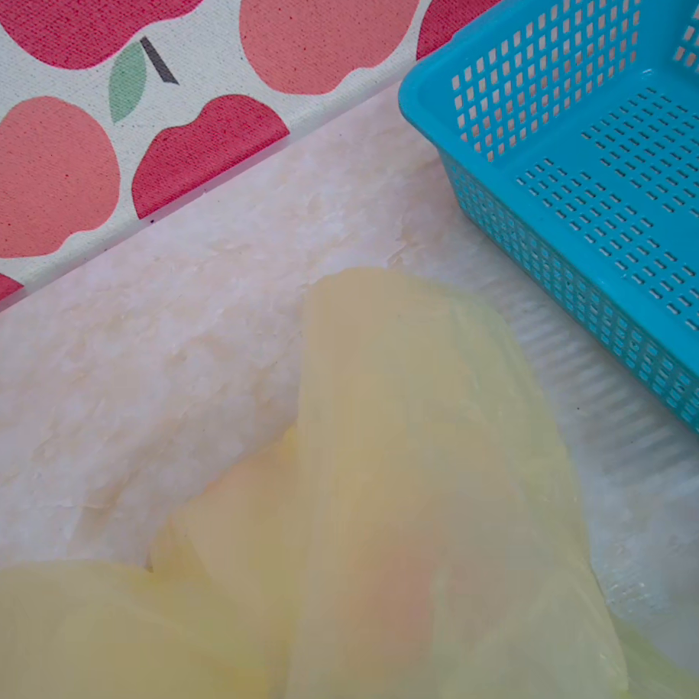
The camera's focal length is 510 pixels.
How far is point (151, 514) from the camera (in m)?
0.405
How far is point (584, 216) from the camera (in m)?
0.394
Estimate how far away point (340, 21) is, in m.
0.494
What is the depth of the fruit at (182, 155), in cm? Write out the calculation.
True span: about 16.1 cm
Edges: (132, 185), (268, 107)
Apparent span = sqrt((268 - 132)^2 + (185 - 107)^2) = 157 px
Depth = focal length * true span / apparent span = 510 * 16.1 / 157 = 52.3 cm
